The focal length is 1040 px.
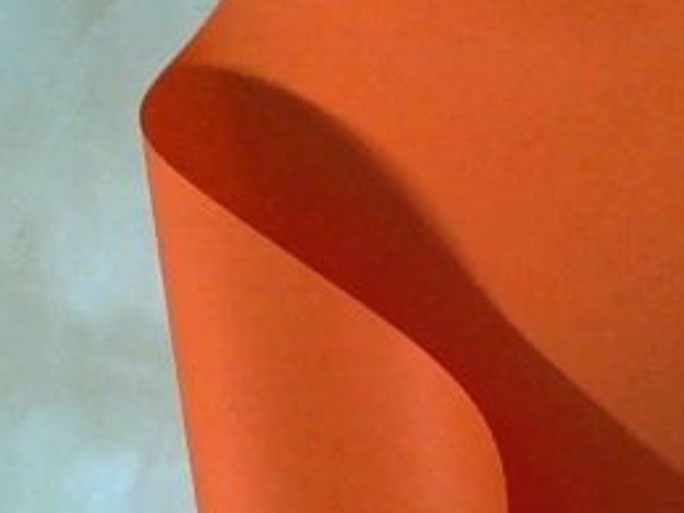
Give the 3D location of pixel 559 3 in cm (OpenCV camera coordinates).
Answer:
(2.1, -2.4, 9.7)

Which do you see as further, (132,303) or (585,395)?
(132,303)

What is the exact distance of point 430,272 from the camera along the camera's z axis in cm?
10.6

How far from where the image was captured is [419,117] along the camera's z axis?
0.11 meters

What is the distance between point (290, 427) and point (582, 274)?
36 millimetres

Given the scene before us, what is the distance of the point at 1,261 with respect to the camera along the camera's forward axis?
5.79 inches

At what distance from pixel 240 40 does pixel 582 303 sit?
1.95 inches

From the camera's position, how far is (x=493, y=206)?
0.334 ft

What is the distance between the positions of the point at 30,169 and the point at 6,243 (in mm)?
11

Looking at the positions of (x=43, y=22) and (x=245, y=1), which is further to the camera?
(x=43, y=22)

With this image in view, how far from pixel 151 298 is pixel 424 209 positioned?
41mm

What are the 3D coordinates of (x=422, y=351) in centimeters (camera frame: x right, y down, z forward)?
(0.8, 1.0, 10.5)

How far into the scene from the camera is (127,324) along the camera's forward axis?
0.13 metres

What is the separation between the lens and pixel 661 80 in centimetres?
9.1

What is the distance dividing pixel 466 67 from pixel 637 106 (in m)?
0.02

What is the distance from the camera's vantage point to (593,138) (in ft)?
0.31

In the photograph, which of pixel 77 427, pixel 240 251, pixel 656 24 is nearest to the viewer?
pixel 656 24

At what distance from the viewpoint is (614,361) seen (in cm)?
9.4

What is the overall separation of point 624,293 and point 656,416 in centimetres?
1.2

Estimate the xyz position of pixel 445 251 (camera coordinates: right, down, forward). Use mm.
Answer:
(11, -1, 105)

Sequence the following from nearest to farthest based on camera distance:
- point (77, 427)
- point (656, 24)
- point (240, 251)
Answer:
point (656, 24) < point (240, 251) < point (77, 427)

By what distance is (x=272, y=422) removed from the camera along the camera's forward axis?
0.11m

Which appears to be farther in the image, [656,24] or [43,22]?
[43,22]
